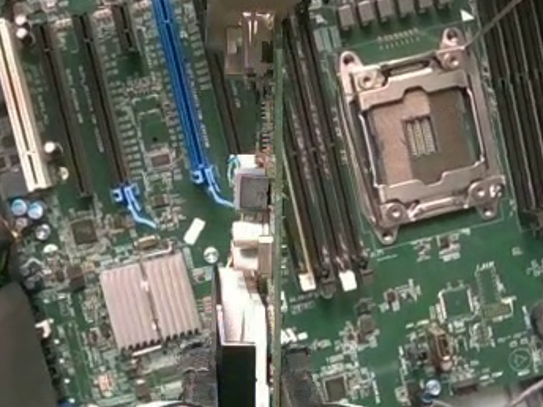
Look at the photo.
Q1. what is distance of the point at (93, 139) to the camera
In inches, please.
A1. The point at (93, 139) sits about 12.3 inches away.

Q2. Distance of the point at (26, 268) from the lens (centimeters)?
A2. Approximately 30.7 centimeters.

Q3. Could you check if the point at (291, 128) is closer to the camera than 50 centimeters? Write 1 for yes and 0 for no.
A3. 1

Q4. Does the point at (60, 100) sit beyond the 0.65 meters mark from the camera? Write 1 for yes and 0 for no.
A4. 0

